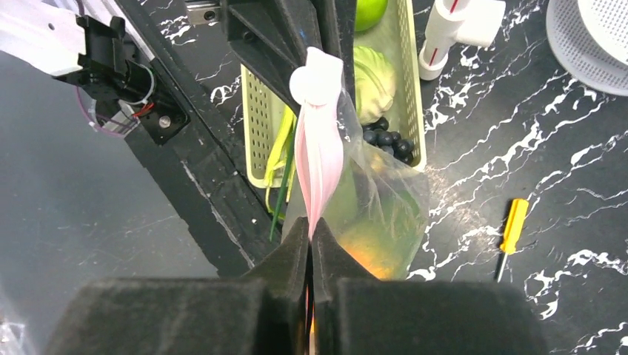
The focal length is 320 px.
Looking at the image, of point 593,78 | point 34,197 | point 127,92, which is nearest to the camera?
point 593,78

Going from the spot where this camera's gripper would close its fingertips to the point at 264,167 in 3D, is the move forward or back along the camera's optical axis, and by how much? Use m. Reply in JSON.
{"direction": "forward", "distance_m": 0.273}

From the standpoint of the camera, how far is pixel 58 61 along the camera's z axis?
353mm

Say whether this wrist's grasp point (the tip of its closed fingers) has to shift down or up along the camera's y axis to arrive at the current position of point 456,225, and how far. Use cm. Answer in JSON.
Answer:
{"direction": "down", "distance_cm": 4.1}

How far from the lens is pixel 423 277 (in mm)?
426

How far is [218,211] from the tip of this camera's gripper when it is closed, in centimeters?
36.7

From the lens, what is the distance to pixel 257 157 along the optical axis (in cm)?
40.7

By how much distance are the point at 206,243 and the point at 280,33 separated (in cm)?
40.7

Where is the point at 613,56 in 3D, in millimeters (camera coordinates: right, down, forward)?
(313, -130, 334)

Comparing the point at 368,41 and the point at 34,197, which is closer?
the point at 368,41

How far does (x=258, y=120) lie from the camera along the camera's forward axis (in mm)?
421

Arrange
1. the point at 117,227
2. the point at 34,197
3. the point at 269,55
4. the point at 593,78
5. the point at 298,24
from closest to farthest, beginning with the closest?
the point at 298,24 → the point at 269,55 → the point at 593,78 → the point at 117,227 → the point at 34,197

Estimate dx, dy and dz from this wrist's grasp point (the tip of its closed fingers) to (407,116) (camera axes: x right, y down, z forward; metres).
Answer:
(0.126, -0.099, 0.258)

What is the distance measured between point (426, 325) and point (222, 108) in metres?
0.502

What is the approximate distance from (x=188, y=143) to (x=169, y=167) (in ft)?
0.158

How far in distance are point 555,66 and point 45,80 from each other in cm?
79.9

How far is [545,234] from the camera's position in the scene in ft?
1.310

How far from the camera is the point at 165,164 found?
50.8 centimetres

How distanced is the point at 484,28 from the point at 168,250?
50.1 cm

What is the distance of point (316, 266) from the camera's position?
3.50 inches

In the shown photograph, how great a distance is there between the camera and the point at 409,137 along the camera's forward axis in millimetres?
408

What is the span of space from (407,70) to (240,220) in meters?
0.311

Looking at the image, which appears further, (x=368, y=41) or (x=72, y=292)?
(x=72, y=292)

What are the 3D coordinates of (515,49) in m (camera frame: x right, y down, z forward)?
(0.262, -0.171, 0.413)

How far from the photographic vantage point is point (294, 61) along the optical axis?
14.3cm

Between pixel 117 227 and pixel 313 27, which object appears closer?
pixel 313 27

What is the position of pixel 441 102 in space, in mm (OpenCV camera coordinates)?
(171, -105, 429)
